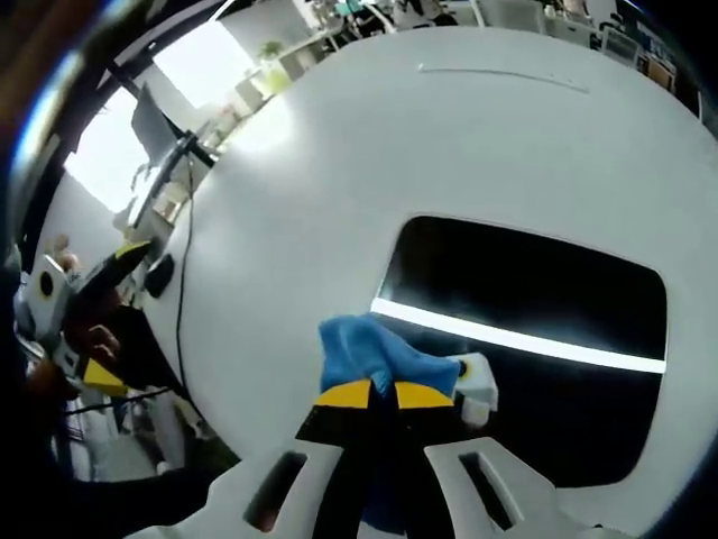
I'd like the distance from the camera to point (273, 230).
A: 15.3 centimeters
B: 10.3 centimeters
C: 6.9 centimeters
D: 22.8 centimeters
D
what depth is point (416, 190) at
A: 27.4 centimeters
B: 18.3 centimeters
B
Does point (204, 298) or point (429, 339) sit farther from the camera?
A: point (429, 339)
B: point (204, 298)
B
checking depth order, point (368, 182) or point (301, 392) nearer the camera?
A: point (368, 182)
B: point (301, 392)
B
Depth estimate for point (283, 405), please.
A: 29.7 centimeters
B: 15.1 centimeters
B
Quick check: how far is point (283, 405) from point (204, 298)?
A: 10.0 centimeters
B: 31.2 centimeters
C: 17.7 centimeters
C
